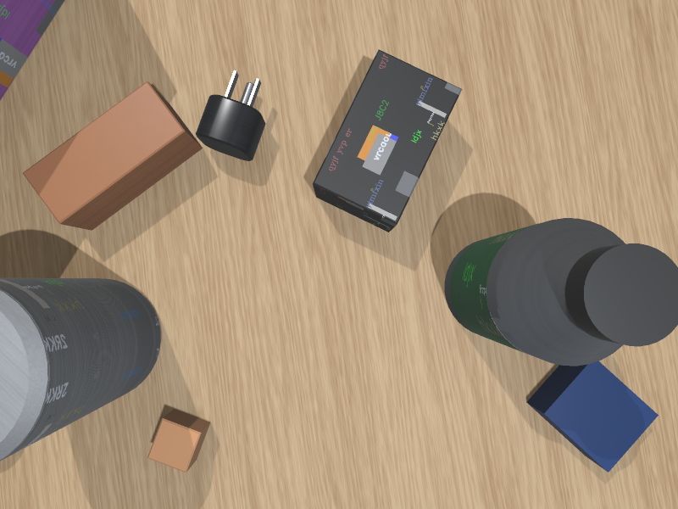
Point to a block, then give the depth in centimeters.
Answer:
[593, 411], 27.0 centimeters

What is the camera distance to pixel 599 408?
270 millimetres

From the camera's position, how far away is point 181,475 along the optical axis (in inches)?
11.56

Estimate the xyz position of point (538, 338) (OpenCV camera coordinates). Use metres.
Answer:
(0.071, 0.030, 0.189)

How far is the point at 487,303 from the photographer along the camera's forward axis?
21.3cm

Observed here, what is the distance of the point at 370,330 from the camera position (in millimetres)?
297

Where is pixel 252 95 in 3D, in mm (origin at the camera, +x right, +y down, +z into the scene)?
(-45, -83, 279)

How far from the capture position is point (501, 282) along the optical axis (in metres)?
0.197

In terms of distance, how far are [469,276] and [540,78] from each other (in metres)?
0.138

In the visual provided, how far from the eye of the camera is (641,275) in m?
0.156

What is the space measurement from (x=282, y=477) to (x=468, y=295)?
146 mm

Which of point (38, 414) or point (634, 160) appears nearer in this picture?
point (38, 414)

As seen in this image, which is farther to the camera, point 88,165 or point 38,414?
point 88,165

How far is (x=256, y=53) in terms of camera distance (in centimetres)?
30.5

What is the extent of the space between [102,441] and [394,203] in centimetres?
20.6

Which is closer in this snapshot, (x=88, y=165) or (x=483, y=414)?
(x=88, y=165)

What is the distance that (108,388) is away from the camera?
0.235m

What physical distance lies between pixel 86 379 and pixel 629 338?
0.628 ft
